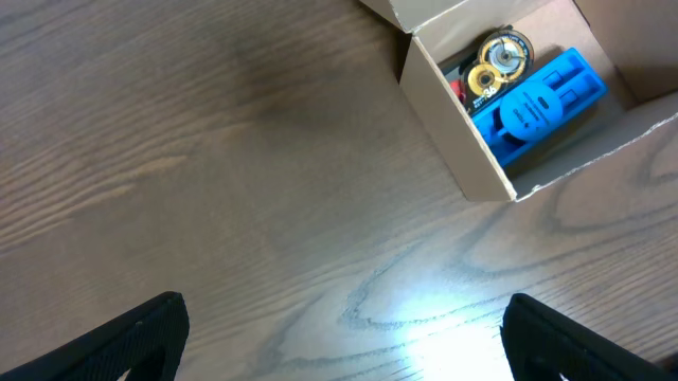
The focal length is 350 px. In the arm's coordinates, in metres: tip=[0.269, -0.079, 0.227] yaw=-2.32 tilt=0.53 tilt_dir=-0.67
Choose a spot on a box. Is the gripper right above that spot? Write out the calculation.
Box: at (620, 31)
Going straight down, the gripper lands at: (352, 245)
Offset right in the image ≈ 0.235 m
Offset up in the image ≈ 0.192 m
Image right, in the arm's axes = (cos(yaw), sin(yaw)) = (cos(-2.32), sin(-2.32)) = (-0.681, -0.732)
Image up, in the arm's axes = (-sin(yaw), cos(yaw)) = (0.732, -0.681)
Move = offset right × image right + offset up × image up = 0.235 × (-0.681, -0.732) + 0.192 × (0.732, -0.681) = (-0.019, -0.303) m
New position = tip + move = (0.269, -0.079) + (-0.019, -0.303) = (0.250, -0.382) m
Length of the move = √((-0.019)² + (-0.303)²) = 0.304 m
Lined up (within 0.02 m)? 0.304 ≥ 0.02, so no
